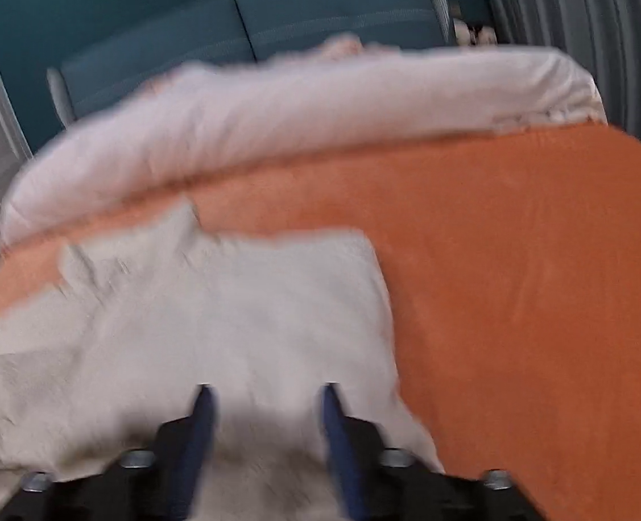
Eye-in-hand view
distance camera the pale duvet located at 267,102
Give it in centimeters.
About 64.2 cm.
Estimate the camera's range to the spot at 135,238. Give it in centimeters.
Looks like 43.7 cm.
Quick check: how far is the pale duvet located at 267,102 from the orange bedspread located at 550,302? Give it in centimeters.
That's roughly 59.9 cm.
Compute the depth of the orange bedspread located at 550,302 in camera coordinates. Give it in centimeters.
Maybe 25.2 cm.
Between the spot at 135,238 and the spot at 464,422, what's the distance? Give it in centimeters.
Approximately 44.7 cm.
